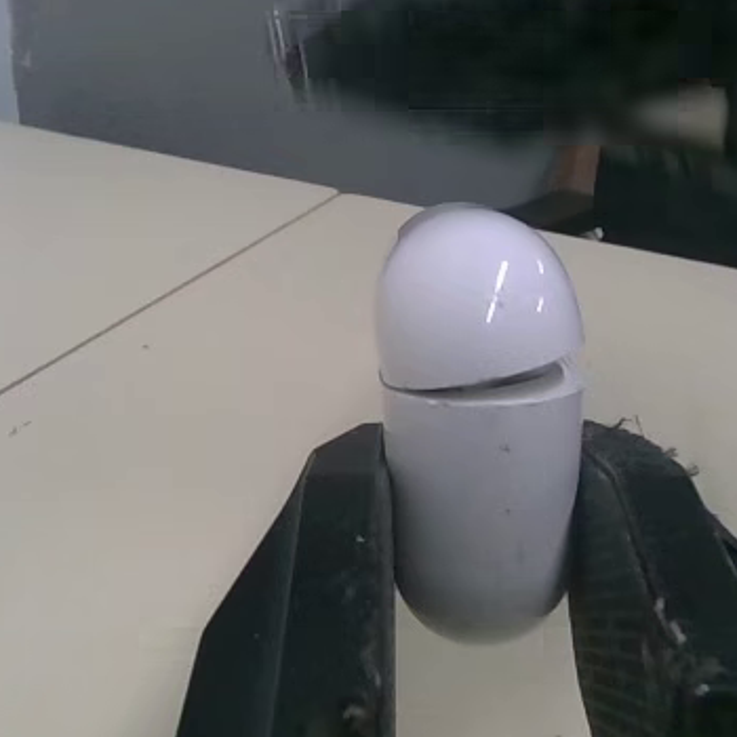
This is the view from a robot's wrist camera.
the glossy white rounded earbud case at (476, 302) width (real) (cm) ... 1.9
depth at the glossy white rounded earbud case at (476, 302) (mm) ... 75
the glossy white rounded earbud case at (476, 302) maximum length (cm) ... 4.2
